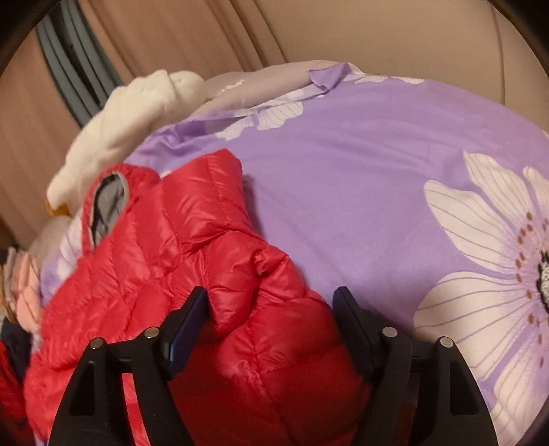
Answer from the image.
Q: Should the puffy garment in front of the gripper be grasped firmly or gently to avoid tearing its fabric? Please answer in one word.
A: Gently
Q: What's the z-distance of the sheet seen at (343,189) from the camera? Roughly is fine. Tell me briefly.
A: The camera sees the sheet seen at (343,189) at a depth of 6 inches.
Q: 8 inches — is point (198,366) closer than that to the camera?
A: Yes
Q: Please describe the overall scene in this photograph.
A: A puffy red garment lies on a bed-like surface covered with a light purple fabric printed with large white flowers. Two black gripper fingers reach in from the bottom edge and are positioned at the garment. A fluffy cream-coloured item and brownish curtains are visible in the background.
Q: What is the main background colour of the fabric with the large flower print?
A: Light purple
